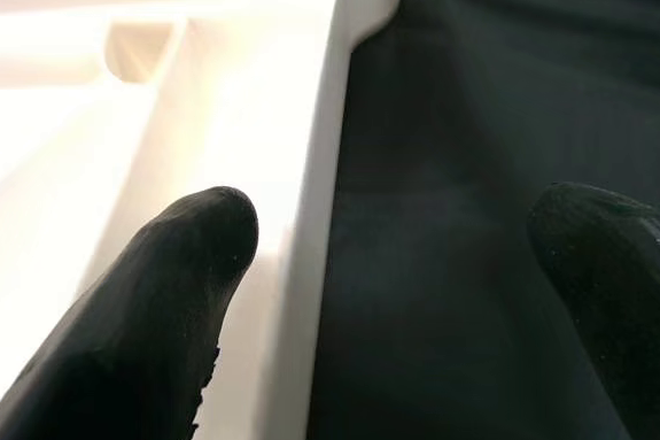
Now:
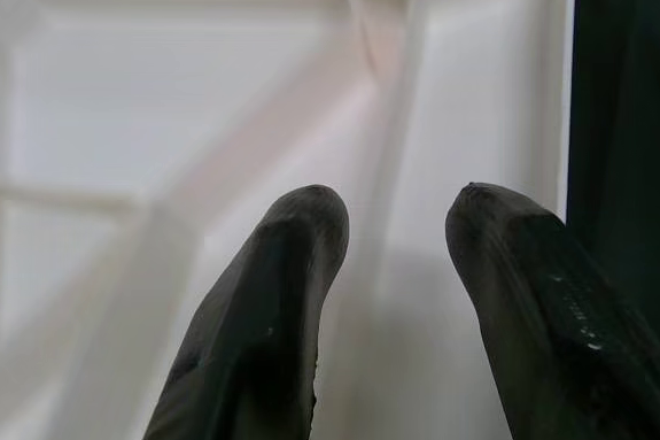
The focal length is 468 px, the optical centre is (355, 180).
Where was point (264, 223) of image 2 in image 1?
on the gripper
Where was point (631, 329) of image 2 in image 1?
on the gripper
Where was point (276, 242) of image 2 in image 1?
on the gripper
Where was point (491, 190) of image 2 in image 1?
on the gripper
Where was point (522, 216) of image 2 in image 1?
on the gripper
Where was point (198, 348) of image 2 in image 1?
on the gripper
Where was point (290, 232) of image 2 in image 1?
on the gripper
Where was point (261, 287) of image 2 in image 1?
on the gripper
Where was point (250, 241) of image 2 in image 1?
on the gripper
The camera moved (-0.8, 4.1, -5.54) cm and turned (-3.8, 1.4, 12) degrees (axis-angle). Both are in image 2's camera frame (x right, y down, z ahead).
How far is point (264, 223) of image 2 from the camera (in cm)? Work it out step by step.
In image 1: it moves with the camera, so can't triangulate
Depth: about 8.0 cm
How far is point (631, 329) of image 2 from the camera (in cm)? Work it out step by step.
In image 1: it moves with the camera, so can't triangulate
Depth: about 5.7 cm
